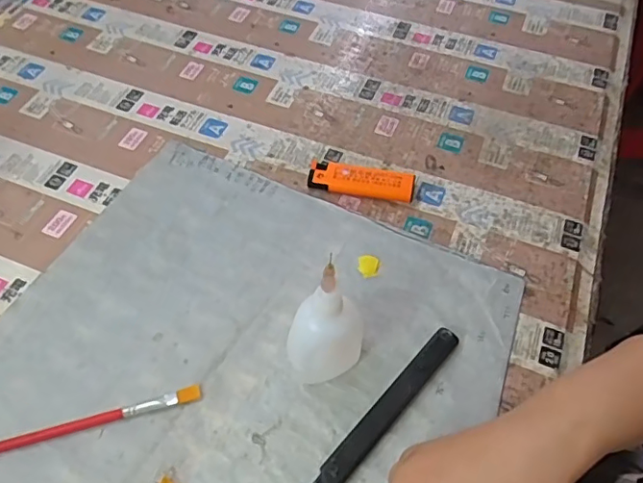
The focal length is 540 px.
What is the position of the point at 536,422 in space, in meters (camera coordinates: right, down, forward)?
(0.099, 0.083, 0.249)

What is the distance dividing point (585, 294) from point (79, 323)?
0.342m

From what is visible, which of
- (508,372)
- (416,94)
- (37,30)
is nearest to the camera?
(508,372)

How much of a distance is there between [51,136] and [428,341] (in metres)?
0.347

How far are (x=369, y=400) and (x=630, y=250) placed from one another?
3.731 feet

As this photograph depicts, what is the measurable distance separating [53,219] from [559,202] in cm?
38.1

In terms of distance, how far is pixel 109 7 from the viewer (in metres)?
0.555

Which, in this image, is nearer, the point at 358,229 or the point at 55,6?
the point at 358,229

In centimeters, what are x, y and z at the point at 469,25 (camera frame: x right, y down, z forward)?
(14.7, -21.5, 54.0)

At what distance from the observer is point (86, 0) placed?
22.03 inches

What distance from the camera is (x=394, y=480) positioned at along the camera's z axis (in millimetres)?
258

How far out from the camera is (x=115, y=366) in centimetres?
33.6

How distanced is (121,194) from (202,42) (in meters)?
0.194

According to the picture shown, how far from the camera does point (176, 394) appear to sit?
1.060 ft

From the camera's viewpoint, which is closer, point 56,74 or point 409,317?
point 409,317

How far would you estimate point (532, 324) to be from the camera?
1.161 ft

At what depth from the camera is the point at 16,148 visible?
17.47 inches

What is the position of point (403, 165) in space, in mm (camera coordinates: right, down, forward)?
(66, -61, 435)

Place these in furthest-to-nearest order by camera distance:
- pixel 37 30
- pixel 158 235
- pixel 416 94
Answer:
pixel 37 30, pixel 416 94, pixel 158 235

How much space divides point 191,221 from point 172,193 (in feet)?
0.106

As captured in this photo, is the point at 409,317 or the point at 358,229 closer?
the point at 409,317

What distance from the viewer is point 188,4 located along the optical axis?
1.835 feet

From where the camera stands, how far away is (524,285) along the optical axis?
1.213ft
